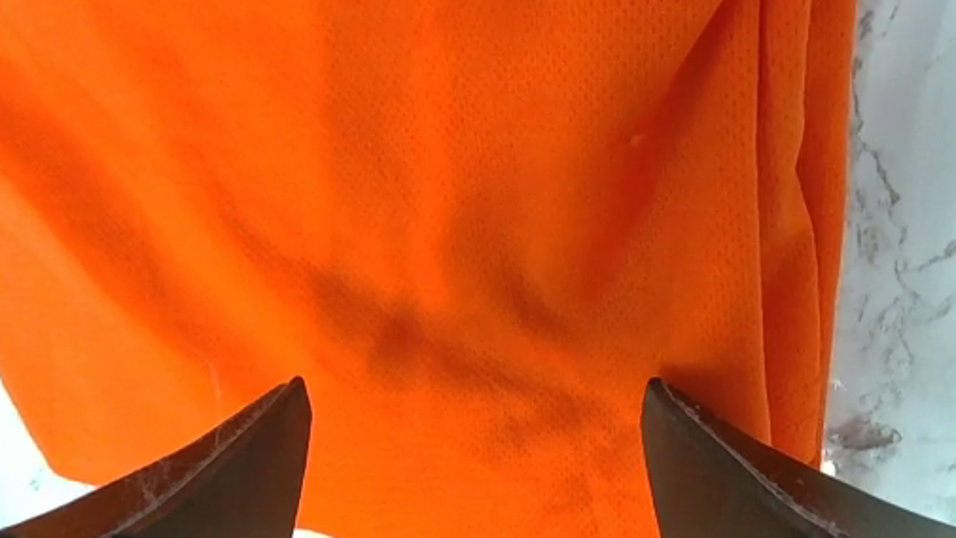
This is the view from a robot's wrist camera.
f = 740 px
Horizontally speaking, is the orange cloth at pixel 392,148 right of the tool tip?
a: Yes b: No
b
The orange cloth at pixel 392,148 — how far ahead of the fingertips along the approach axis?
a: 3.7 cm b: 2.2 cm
a
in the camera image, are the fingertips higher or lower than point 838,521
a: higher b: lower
a
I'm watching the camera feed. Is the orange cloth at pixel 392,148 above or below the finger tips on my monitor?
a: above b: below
a
